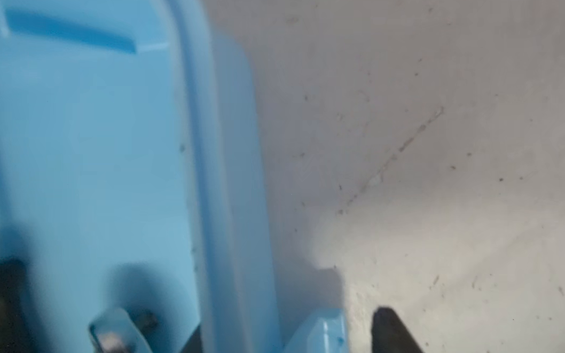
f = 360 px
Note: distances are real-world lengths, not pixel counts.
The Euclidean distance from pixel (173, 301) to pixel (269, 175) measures 6.4 centimeters.
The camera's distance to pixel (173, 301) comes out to 15.8 centimeters.
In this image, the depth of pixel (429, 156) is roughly 13.5 centimeters.
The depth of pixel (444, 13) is 12.3 centimeters.
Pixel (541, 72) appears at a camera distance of 12.3 centimeters.
